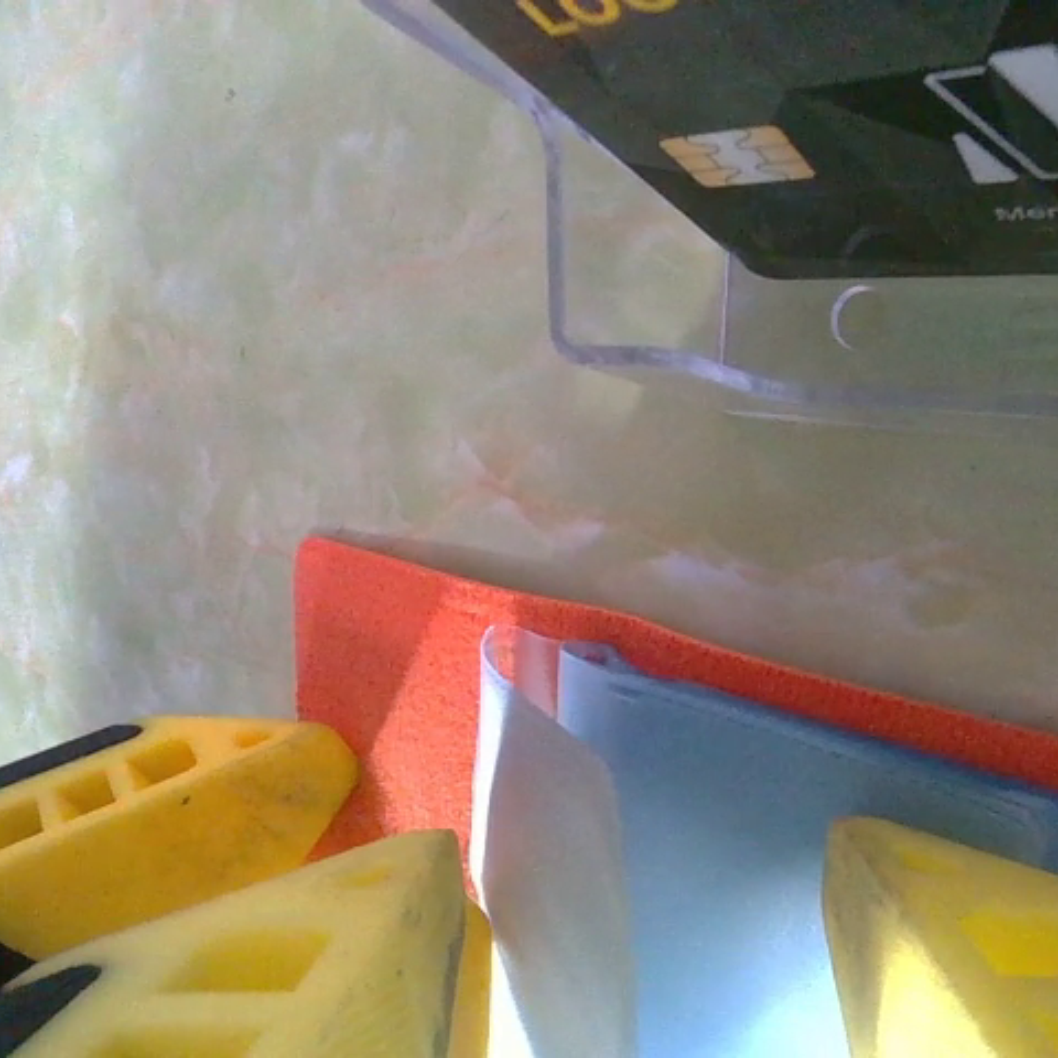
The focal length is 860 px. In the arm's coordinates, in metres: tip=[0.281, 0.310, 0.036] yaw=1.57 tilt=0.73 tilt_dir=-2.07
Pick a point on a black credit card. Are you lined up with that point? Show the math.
Black credit card: pixel (838, 137)
Spot straight below the gripper: (740, 802)
Gap right in the image ≈ 0.026 m
Gap up in the image ≈ 0.068 m
Image right, in the arm's axes = (cos(yaw), sin(yaw)) = (cos(1.57), sin(1.57)) = (0.001, 1.000)
Image up, in the arm's axes = (-sin(yaw), cos(yaw)) = (-1.000, 0.001)
Move = gap right * image right + gap up * image up = 0.026 * (0.001, 1.000) + 0.068 * (-1.000, 0.001) = (-0.068, 0.026) m
New position = tip + move = (0.281, 0.310) + (-0.068, 0.026) = (0.213, 0.336) m
Distance to move = sqrt((-0.068)^2 + 0.026^2) = 0.073 m
Lined up (within 0.02 m)? 0.073 >= 0.02, so no
